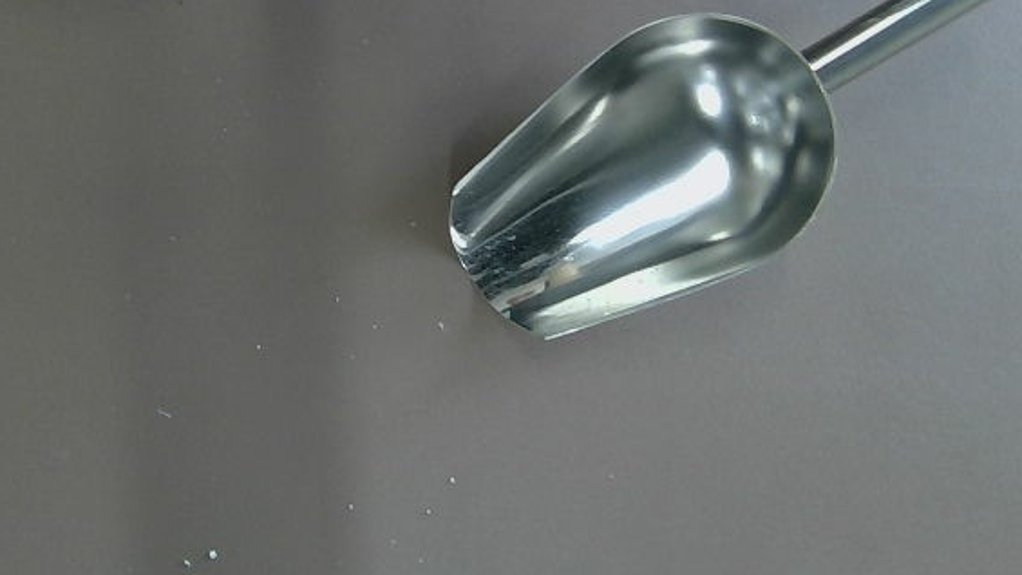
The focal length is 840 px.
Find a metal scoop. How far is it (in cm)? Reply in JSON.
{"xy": [679, 160], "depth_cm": 32.0}
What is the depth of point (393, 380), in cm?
34.2
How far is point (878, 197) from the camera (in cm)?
34.5
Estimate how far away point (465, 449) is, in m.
0.342
